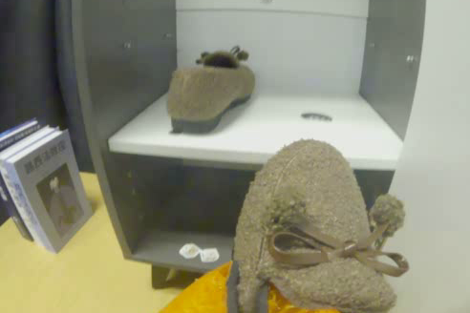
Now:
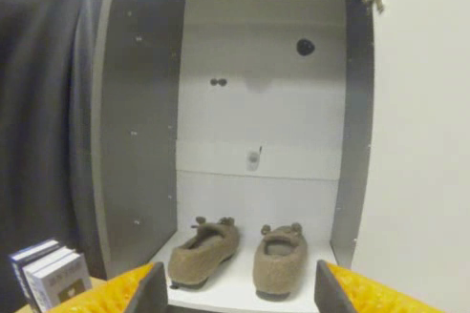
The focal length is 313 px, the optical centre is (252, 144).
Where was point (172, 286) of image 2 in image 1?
[173, 128]
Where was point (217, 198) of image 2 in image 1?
[225, 34]
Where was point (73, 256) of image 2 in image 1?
[55, 134]
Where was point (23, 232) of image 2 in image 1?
[5, 131]
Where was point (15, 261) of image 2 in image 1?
out of view
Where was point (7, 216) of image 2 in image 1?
out of view
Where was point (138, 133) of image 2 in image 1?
out of view
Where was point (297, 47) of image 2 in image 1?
out of view
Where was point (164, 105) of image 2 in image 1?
out of view
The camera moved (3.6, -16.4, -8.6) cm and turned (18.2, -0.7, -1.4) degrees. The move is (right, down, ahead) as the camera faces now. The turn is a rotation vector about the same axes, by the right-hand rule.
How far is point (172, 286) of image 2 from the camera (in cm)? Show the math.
In image 1: (173, 128)
Lens distortion: too large to triangulate
Depth by eye ≈ 44.1 cm
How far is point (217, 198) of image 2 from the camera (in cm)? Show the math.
In image 1: (225, 34)
Lens distortion: too large to triangulate
Depth by eye ≈ 66.5 cm
